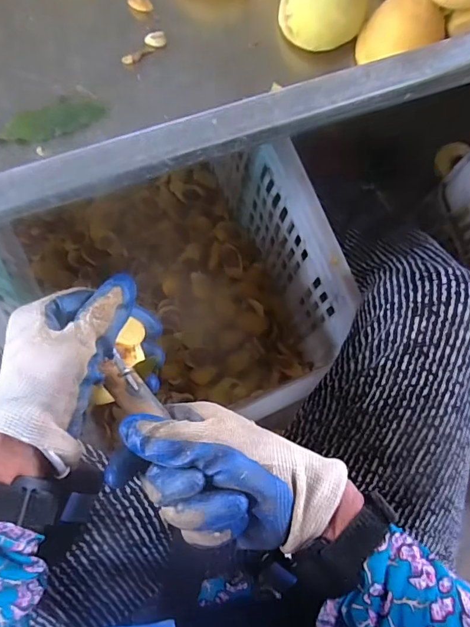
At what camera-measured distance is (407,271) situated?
1.311 ft

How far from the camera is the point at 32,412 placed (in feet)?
0.81

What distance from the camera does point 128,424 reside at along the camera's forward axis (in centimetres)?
26.3

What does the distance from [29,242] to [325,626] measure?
0.67 meters

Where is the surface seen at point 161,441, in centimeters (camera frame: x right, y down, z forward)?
(-4.2, 7.6, 25.2)

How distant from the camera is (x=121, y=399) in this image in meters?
0.28

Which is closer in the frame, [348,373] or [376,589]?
[376,589]

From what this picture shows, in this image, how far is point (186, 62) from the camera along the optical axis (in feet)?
1.25

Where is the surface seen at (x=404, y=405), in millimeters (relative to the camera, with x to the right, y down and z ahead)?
(132, 75, 348)

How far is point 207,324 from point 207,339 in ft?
0.07

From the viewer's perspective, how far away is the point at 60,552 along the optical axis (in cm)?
27.7

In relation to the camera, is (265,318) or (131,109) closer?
(131,109)

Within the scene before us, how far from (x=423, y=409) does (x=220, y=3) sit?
349 mm

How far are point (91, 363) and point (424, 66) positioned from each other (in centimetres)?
28.3

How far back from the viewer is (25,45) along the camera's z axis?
0.37 metres

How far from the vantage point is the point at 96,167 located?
0.29 meters

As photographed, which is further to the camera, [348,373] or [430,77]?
[348,373]

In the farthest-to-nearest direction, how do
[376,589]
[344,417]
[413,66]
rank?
1. [344,417]
2. [413,66]
3. [376,589]

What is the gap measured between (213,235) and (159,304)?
0.14 metres

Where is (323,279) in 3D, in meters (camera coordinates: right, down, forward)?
(0.096, -0.030, 0.510)

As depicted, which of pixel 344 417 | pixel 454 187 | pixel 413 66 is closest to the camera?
pixel 413 66

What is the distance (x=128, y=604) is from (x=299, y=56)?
0.45 m

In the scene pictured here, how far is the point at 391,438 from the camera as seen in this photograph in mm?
346
